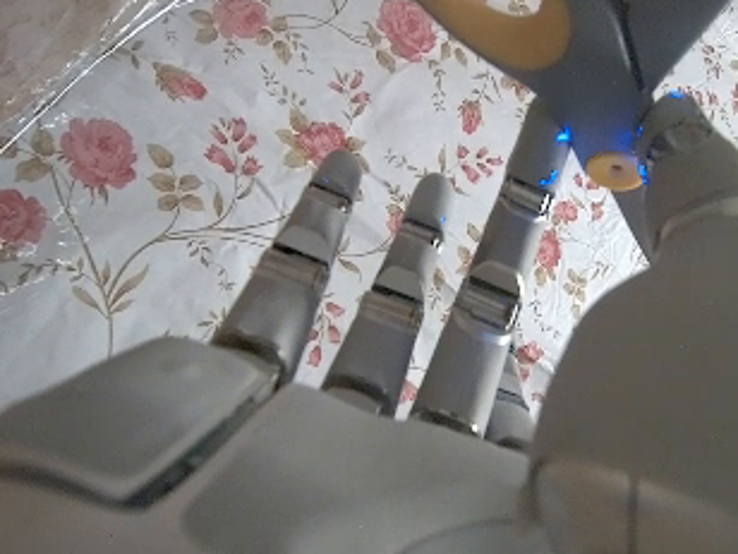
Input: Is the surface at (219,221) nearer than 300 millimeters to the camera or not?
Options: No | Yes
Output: No
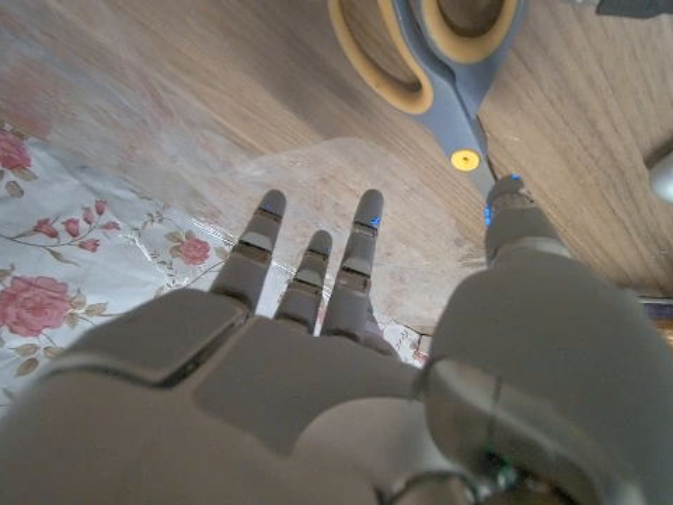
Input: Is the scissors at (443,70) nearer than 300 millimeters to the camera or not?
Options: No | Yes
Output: Yes
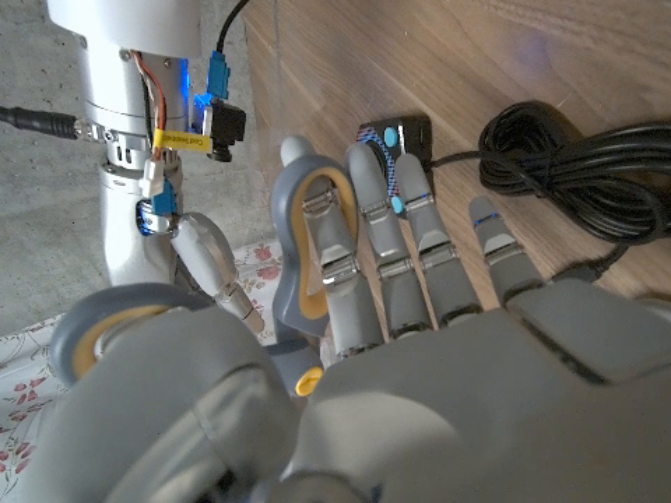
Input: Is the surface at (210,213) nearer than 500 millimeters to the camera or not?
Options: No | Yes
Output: No
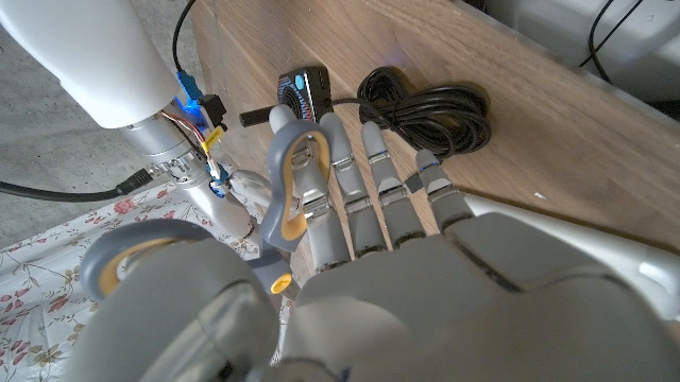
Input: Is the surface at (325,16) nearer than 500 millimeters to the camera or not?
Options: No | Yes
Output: Yes
